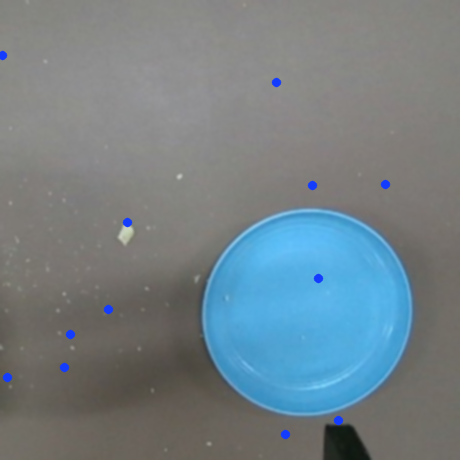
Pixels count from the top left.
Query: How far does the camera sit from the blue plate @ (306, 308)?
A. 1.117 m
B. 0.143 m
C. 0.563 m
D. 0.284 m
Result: C
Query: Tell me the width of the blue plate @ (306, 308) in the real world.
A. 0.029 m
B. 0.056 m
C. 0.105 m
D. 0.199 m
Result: D
